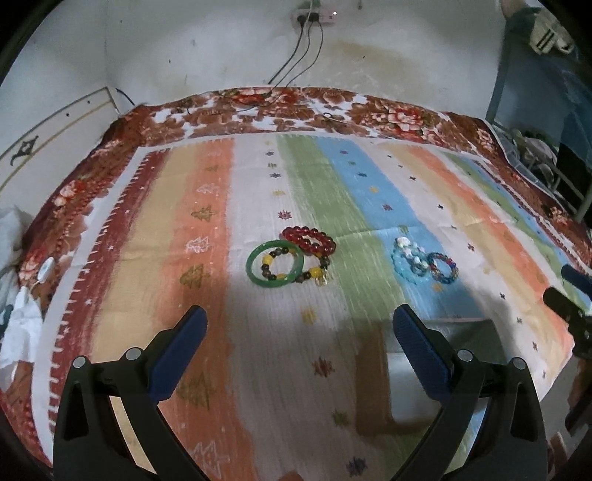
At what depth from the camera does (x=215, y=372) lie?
185 millimetres

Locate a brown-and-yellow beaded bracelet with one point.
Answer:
(296, 268)

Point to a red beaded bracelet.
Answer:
(310, 241)

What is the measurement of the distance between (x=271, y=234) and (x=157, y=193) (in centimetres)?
26.7

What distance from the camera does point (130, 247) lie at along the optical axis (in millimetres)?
285

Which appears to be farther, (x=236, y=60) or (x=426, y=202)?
(x=236, y=60)

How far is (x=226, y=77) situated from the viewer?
77.4 centimetres

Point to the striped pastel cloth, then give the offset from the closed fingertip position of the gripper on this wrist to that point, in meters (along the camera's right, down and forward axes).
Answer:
(333, 370), offset (0.034, 0.092, 0.071)

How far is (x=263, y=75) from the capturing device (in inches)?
31.33

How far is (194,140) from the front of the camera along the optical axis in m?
0.563

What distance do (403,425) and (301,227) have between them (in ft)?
0.971

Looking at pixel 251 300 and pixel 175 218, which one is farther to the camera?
pixel 175 218

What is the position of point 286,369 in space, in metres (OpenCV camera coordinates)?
(-0.013, 0.122, 0.198)

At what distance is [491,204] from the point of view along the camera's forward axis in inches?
18.99

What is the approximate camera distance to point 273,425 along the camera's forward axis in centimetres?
15.3

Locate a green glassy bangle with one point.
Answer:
(276, 263)

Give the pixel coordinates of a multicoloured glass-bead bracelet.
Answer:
[442, 267]

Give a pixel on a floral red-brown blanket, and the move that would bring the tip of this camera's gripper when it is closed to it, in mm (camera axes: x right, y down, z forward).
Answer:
(259,107), offset (-155, -556, 617)

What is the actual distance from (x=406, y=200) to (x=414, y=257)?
15.9cm

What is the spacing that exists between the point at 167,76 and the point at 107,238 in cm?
90.0

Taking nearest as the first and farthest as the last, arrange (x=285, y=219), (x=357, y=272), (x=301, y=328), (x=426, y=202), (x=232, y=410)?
(x=232, y=410)
(x=301, y=328)
(x=357, y=272)
(x=285, y=219)
(x=426, y=202)

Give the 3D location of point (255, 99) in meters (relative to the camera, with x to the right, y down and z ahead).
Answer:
(-0.187, -0.603, 0.796)

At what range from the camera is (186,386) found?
6.62 inches
